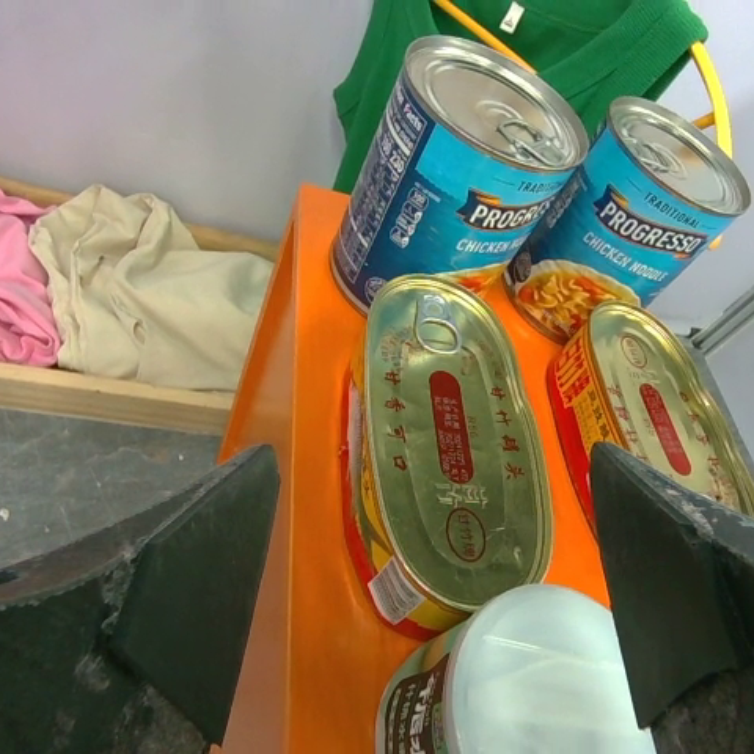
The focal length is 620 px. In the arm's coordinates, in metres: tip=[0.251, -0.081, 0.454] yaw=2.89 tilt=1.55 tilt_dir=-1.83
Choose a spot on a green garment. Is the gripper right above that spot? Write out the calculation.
Green garment: pixel (556, 38)
Where the gripper would land: (323, 583)
Error right in the picture ~ 0.095 m
Error up in the picture ~ 0.341 m
Picture right, in the arm's axes = (cos(yaw), sin(yaw)) = (cos(2.89), sin(2.89)) = (-0.969, 0.249)
Picture up, in the arm's axes = (-sin(yaw), cos(yaw)) = (-0.249, -0.969)
Move = error right * picture right + error up * picture up = 0.095 * (-0.969, 0.249) + 0.341 * (-0.249, -0.969) = (-0.177, -0.307) m
Goal = tip + move = (0.251, -0.081) + (-0.177, -0.307) = (0.074, -0.388) m
Length of the move = sqrt((-0.177)**2 + (-0.307)**2) = 0.354 m
Lined up (within 0.02 m)? 0.354 >= 0.02, so no
